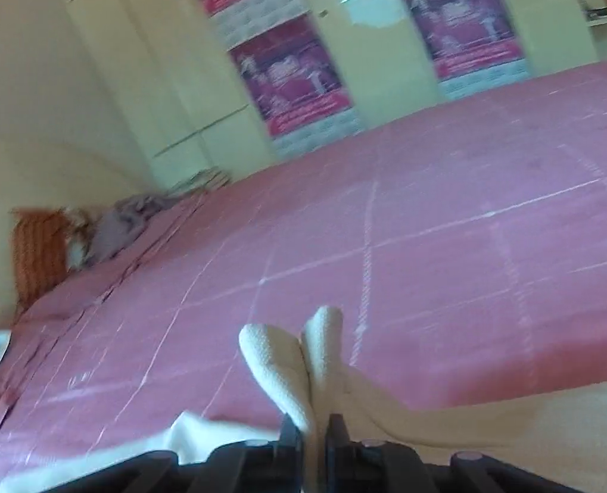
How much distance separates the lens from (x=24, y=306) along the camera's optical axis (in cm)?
110.5

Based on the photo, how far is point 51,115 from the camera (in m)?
1.580

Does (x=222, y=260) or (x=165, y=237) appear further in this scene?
(x=165, y=237)

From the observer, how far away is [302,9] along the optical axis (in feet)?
5.719

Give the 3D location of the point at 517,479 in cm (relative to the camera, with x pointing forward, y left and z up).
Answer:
(6.9, -4.2, -4.4)

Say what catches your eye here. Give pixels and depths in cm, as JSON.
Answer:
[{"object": "pants", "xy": [593, 438], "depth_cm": 16.6}]

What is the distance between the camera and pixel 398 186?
72.1 centimetres

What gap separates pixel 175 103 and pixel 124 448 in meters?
1.922

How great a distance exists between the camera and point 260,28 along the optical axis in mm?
1805

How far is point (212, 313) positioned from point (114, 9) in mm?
1932

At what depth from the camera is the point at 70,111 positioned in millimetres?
1699

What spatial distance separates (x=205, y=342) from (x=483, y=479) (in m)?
0.501

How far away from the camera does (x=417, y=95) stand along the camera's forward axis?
184.7 centimetres

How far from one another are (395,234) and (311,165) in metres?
0.641

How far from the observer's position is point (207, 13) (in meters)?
1.792

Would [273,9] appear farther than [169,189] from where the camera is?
No

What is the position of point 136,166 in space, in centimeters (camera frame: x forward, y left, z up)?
(207.1, 82.3, 42.0)
